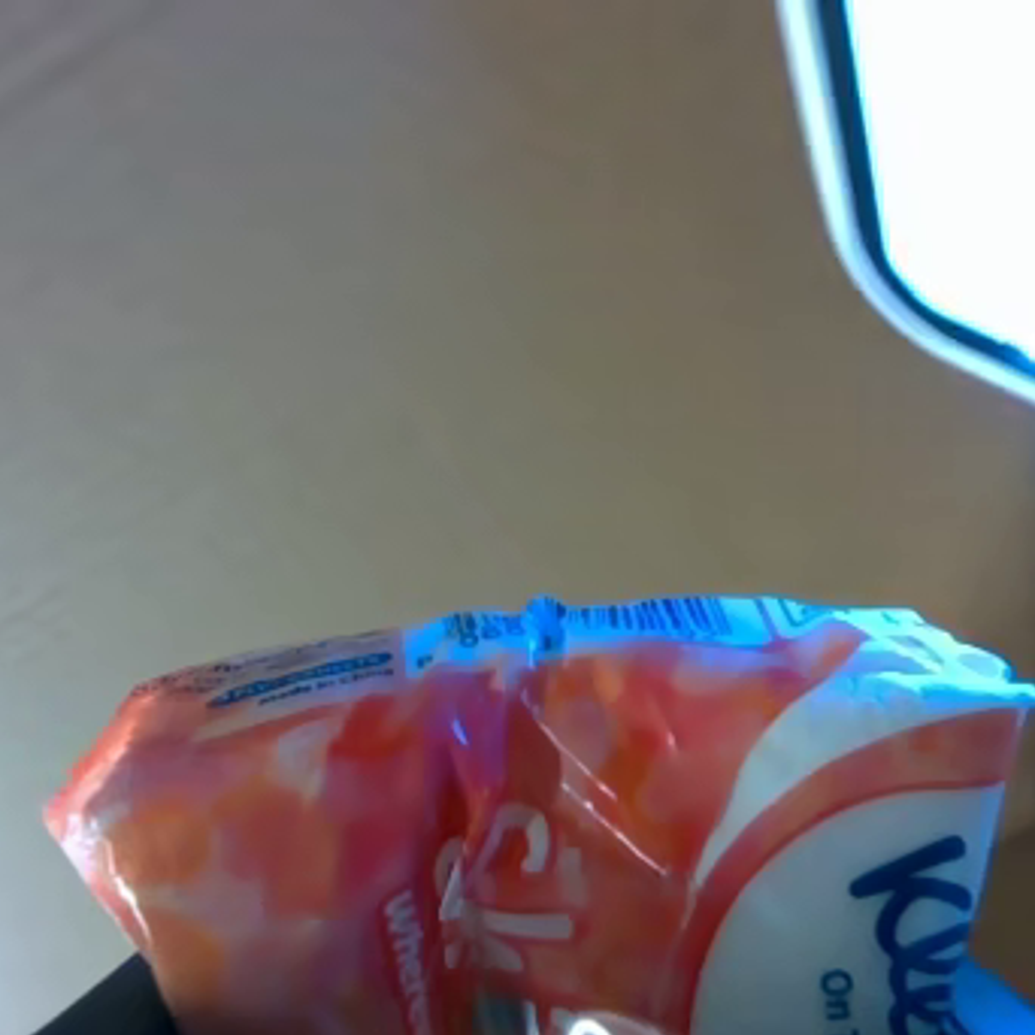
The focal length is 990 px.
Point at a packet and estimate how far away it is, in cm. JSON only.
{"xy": [458, 836], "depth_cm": 7.1}
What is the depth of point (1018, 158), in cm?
10.3
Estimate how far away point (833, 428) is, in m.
0.30
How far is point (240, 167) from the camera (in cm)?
17.4
